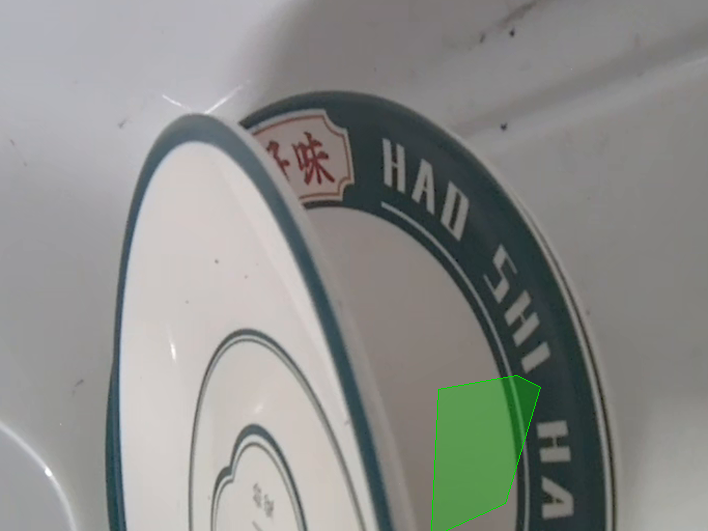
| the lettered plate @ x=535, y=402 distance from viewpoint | 0.131 metres |
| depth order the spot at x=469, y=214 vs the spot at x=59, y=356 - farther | the spot at x=59, y=356 |
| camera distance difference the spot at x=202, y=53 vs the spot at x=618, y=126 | 0.060 metres |
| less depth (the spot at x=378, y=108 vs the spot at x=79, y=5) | the spot at x=378, y=108 |
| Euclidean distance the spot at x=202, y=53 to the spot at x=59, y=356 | 0.105 metres |
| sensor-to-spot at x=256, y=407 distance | 0.153 metres |
